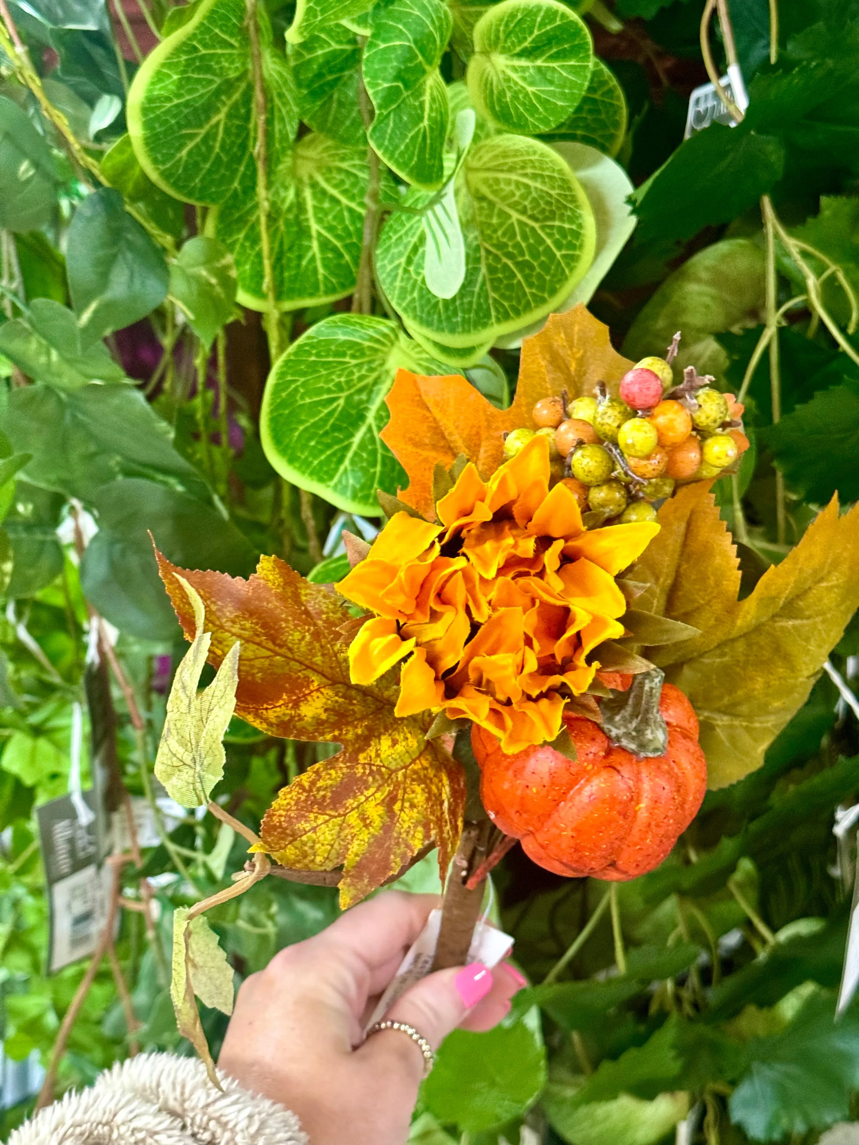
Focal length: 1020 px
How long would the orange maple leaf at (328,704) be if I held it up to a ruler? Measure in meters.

~0.117 m

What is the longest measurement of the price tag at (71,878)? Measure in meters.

~0.089 m

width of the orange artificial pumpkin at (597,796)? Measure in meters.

~0.061 m

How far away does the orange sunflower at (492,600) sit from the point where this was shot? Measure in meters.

~0.257 m

